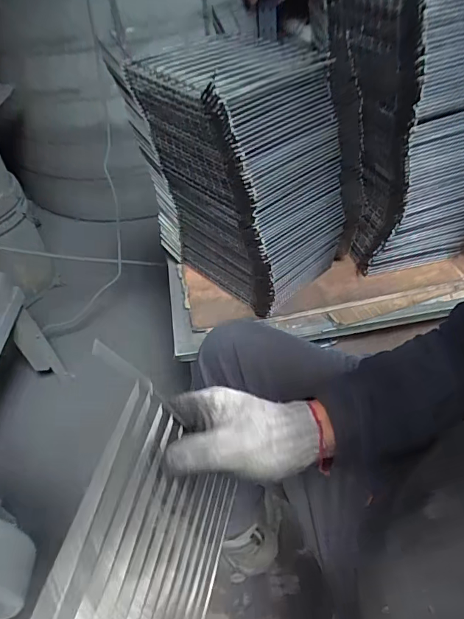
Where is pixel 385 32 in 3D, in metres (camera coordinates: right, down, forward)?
(0.222, -0.400, 0.630)

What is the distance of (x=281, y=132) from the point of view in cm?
61.0

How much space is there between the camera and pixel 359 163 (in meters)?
0.69

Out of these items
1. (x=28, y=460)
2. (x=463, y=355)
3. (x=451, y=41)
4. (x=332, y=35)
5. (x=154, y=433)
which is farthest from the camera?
(x=28, y=460)

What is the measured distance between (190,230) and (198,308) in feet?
0.46

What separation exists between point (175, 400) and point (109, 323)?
3.033ft

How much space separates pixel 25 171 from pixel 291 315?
134.9 centimetres

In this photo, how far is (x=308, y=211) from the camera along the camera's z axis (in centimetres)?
68.0

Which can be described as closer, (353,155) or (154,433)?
(154,433)

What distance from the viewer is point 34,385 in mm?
1221

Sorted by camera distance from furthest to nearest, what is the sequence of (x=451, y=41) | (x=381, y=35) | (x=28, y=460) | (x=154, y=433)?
1. (x=28, y=460)
2. (x=381, y=35)
3. (x=451, y=41)
4. (x=154, y=433)

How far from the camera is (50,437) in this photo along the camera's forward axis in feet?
4.05

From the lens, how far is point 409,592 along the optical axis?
309 millimetres

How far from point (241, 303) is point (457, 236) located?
16.12 inches

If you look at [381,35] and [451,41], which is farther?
[381,35]

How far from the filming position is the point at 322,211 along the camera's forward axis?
0.70 m

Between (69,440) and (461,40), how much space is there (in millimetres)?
1264

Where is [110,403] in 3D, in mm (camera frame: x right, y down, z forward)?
(-367, 283, 1308)

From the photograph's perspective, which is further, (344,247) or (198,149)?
(344,247)

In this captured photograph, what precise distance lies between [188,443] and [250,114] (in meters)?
0.42

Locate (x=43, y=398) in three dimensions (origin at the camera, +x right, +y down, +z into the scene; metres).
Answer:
(-0.535, 0.251, 1.231)

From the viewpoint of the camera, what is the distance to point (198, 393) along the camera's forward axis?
38.8 cm

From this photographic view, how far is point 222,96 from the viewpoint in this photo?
0.50 m
